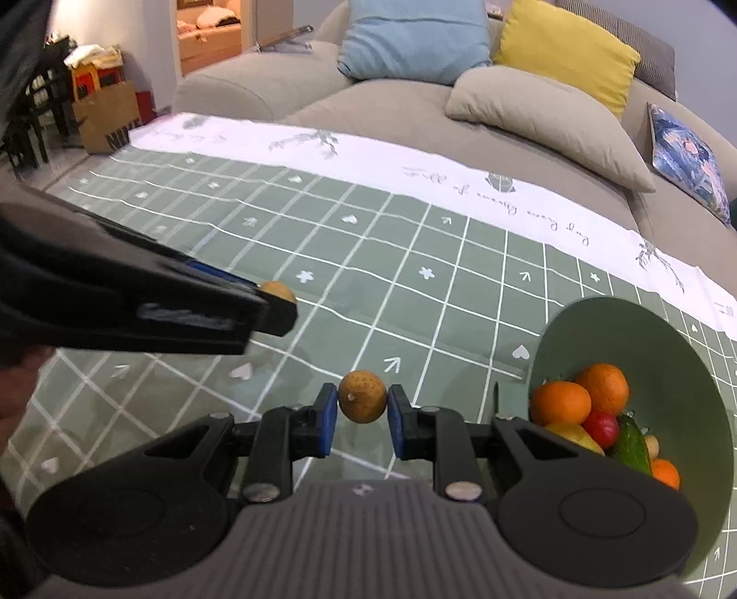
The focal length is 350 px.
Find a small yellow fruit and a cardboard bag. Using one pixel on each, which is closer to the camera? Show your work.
Small yellow fruit: at (362, 391), depth ≈ 14.7 cm
Cardboard bag: at (106, 115), depth ≈ 117.9 cm
Depths: 14.7 < 117.9
Closer to the camera: small yellow fruit
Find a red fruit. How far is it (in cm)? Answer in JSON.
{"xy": [602, 427], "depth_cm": 17.1}
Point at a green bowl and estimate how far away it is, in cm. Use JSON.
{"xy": [587, 340], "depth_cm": 20.8}
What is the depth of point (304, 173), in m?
0.413
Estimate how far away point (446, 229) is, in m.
0.357
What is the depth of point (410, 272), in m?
0.306
